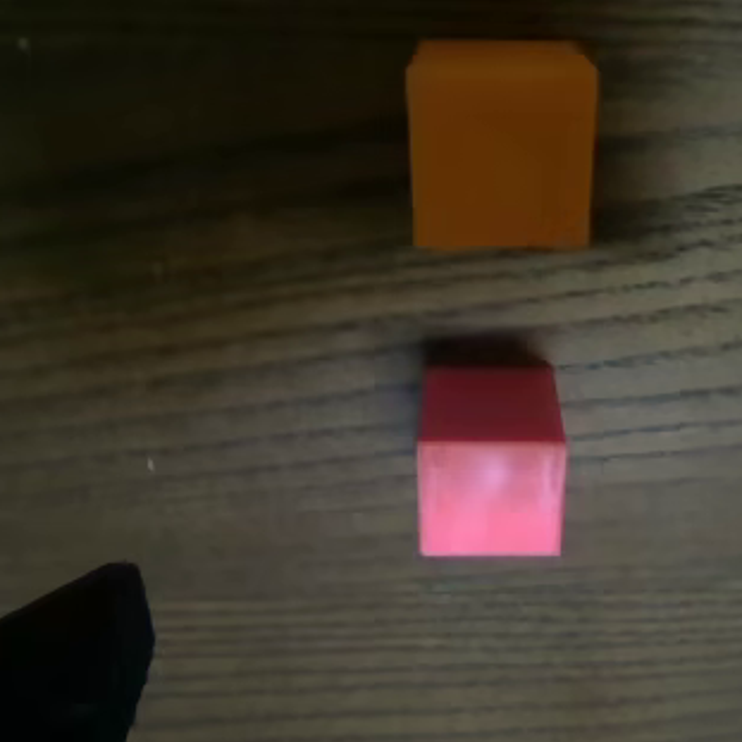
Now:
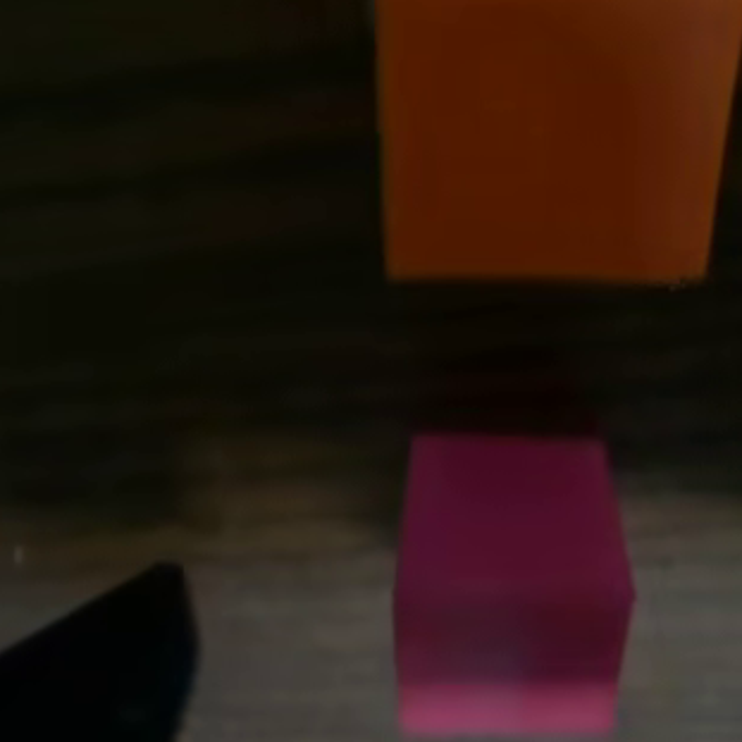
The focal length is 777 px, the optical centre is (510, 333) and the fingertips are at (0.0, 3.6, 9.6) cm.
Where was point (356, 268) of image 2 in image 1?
[388, 255]
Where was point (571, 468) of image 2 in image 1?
[530, 381]
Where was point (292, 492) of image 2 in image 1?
[344, 411]
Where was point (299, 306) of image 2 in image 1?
[351, 281]
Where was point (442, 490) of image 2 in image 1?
[446, 393]
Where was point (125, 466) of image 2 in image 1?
[231, 395]
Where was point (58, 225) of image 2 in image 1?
[198, 235]
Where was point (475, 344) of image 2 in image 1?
[466, 303]
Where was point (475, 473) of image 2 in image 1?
[468, 386]
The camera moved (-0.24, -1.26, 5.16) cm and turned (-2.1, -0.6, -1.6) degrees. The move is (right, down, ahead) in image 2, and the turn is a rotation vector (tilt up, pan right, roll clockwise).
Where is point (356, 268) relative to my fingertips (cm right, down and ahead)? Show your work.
Match in image 1: (388, 255)
Lens distortion: small
Corrected for the turn = (388, 255) rotated by (2.1, 0.6, 1.6) degrees = (398, 223)
Shift in y = 223 − 268 = -45 px
Pixels from centre = 223 − 333 = -110 px
Depth = (focal length × move down − pixels from centre × move ahead) / shift = (777 × (-1.26) − (-110) × 5.16) / (-45) = (-979.02 − (-567.6)) / (-45) = -411.42 / (-45) = 9.1 cm
Right of the camera = (x − centre x) × depth / focal length = (356 − 510) × 9.1 / 777 = -1.8 cm
Down from the camera = (y − centre y) × depth / focal length = (268 − 333) × 9.1 / 777 = -0.8 cm
From the fingertips = (right, down, depth) − fingertips = (-1.8, -0.8, 9.1) − (0.0, 3.6, 9.6) = (-1.8, -4.4, -0.5) cm
Is that point where the fingertips would close? no
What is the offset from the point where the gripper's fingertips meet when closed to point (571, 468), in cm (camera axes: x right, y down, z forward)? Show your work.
Match in image 1: (530, 381)
Lens distortion: small
Corrected for the turn = (530, 381) rotated by (2.1, 0.6, 1.6) degrees = (537, 353)
Shift in y = 353 − 468 = -115 px
Pixels from centre = 353 − 333 = 20 px
Depth = (focal length × move down − pixels from centre × move ahead) / shift = (777 × (-1.26) − 20 × 5.16) / (-115) = (-979.02 − 103.2) / (-115) = -1082.22 / (-115) = 9.4 cm
Right of the camera = (x − centre x) × depth / focal length = (571 − 510) × 9.4 / 777 = 0.7 cm
Down from the camera = (y − centre y) × depth / focal length = (468 − 333) × 9.4 / 777 = 1.6 cm
From the fingertips = (right, down, depth) − fingertips = (0.7, 1.6, 9.4) − (0.0, 3.6, 9.6) = (0.7, -2.0, -0.2) cm
Is that point where the fingertips would close? no
